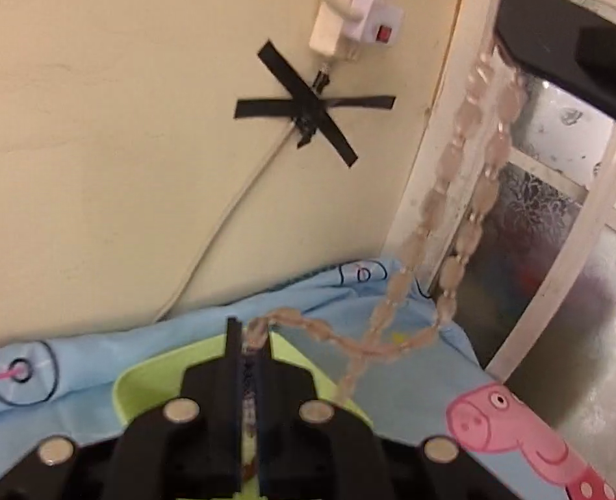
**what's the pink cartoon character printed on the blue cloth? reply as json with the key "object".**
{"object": "pig"}

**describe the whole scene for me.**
a black gripper reaches over a blue cloth with cartoon prints, where a light green container sits, and a strand of pale pink beads hangs in view. behind it is a cream wall with a white cable held up by crossed strips of black tape below a plug. on the right there's a white-framed window or door with patterned glass panes.

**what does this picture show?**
a black gripper holds a string of pinkish beads over a light green container on a blue cloth with cartoon prints.

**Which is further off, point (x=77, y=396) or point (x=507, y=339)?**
point (x=507, y=339)

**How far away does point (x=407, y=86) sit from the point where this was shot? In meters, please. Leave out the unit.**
0.477

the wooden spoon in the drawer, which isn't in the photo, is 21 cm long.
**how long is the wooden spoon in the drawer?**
the wooden spoon is 21 cm long.

